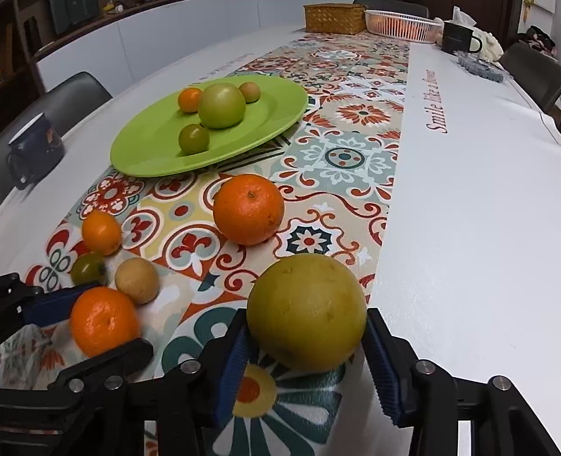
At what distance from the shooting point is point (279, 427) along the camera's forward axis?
96 mm

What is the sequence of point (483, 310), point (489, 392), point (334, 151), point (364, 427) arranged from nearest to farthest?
1. point (489, 392)
2. point (364, 427)
3. point (483, 310)
4. point (334, 151)

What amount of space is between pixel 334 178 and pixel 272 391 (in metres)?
0.149

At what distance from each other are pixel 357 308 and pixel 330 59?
47.8cm

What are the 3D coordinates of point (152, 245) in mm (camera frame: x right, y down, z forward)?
(-89, 11, 175)

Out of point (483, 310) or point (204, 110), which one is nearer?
point (483, 310)

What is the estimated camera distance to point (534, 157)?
20.6cm

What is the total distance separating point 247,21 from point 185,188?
185.5 centimetres

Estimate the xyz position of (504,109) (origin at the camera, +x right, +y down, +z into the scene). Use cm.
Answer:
(34.1, -19.5, 28.9)

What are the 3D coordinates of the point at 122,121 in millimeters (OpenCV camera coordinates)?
(-252, -169, 356)

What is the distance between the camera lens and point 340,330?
0.085 m

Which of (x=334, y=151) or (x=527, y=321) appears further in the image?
(x=334, y=151)

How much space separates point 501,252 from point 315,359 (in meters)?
0.148

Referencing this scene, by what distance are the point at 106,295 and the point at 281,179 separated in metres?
0.143

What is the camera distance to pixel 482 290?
4.88 inches

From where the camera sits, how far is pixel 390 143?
0.224m

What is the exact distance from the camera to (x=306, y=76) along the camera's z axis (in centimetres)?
36.0

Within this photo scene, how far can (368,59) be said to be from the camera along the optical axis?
16.66 inches

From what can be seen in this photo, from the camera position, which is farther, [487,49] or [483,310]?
[487,49]

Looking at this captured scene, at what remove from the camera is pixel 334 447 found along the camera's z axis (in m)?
0.088

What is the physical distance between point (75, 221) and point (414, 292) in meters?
0.286

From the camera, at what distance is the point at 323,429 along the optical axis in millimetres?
94

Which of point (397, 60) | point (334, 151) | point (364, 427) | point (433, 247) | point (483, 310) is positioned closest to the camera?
point (364, 427)
